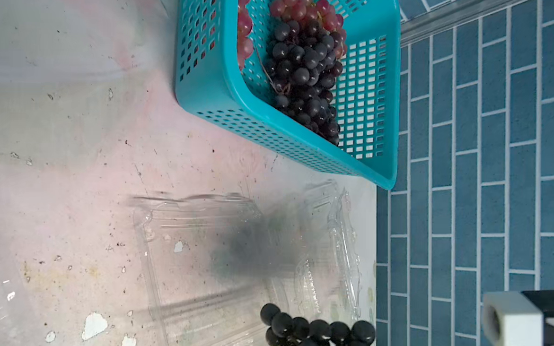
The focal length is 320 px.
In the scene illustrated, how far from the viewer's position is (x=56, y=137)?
0.711 ft

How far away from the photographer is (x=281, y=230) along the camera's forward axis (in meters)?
0.431

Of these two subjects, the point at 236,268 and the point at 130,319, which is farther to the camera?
the point at 236,268

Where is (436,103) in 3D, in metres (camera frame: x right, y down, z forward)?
(0.329, -0.125, 0.774)

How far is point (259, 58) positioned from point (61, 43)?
0.753 ft

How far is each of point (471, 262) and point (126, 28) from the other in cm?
71.4

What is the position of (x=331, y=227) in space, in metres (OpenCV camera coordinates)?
(0.089, 0.091, 0.551)

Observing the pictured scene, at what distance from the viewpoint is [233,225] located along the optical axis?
35.5cm

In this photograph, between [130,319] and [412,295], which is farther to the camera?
[412,295]

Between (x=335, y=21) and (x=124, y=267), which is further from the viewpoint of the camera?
(x=335, y=21)

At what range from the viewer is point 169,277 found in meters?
0.276

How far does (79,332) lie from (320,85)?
424 mm

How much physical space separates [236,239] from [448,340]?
0.572m

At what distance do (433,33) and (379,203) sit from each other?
0.351 m

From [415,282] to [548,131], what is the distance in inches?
13.39

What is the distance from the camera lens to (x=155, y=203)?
0.276 m

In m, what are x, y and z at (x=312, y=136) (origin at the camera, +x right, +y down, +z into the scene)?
(0.028, -0.027, 0.299)

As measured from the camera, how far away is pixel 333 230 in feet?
1.819

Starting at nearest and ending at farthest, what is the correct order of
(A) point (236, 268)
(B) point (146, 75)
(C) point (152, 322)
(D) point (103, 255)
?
1. (D) point (103, 255)
2. (C) point (152, 322)
3. (B) point (146, 75)
4. (A) point (236, 268)

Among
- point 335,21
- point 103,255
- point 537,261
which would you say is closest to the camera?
point 103,255

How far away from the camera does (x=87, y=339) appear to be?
209mm

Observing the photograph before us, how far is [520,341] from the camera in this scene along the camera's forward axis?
20.8 cm

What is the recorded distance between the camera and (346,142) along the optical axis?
1.711ft
